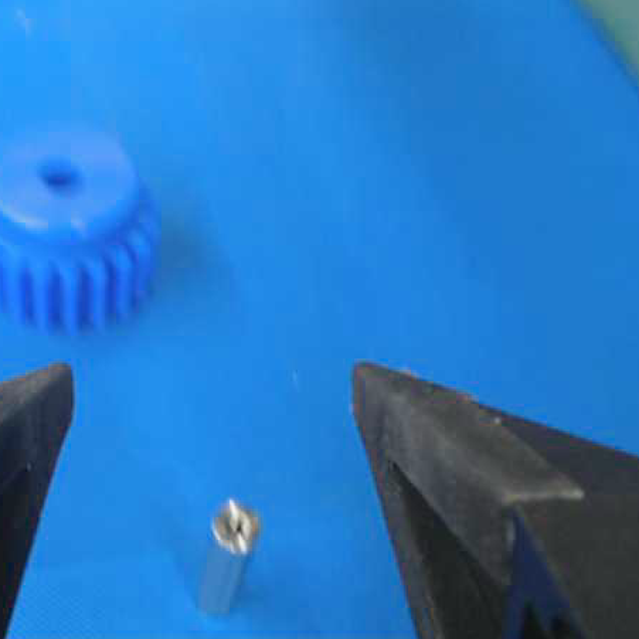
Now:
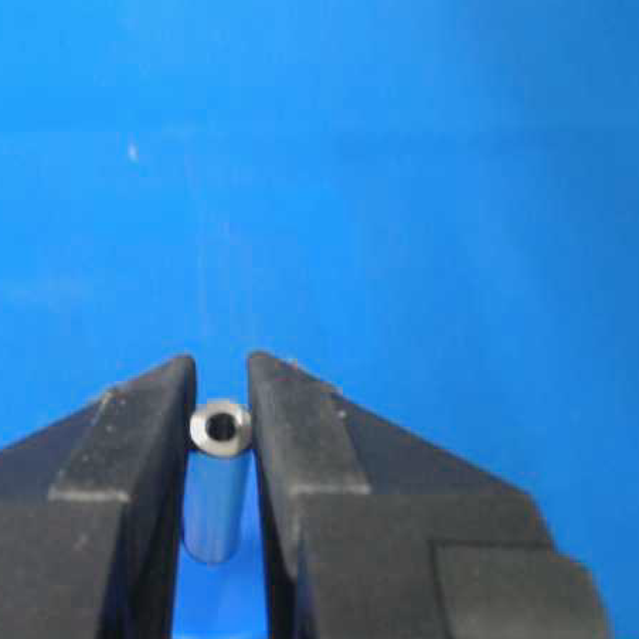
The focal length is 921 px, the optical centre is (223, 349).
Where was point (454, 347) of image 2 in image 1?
[242, 129]
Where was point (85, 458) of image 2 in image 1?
on the gripper
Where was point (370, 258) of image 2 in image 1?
[184, 77]
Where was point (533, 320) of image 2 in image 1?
[302, 114]
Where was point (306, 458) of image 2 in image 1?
on the gripper
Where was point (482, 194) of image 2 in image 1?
[268, 40]
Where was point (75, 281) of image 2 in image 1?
out of view
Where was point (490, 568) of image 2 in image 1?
on the gripper
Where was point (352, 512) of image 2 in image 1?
on the gripper
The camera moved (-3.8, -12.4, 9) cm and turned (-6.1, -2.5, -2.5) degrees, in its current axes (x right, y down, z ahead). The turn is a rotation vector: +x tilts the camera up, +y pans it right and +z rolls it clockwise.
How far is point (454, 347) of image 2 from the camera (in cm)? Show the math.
In image 1: (242, 129)
Lens distortion: small
Without the rotation = (242, 129) rotated by (6.1, 2.5, 2.5) degrees = (296, 24)
Parallax in y = 24 - 347 = -323 px
Pixels from centre = 24 - 349 = -325 px
Depth = (focal length * move down - pixels from centre * move ahead) / parallax = (921 * (-12.4) - (-325) * 9) / (-323) = (-11420.4 - (-2925)) / (-323) = -8495.4 / (-323) = 26.3 cm
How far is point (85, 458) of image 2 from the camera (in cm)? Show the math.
In image 1: it moves with the camera, so can't triangulate
Estimated depth ~ 9.7 cm
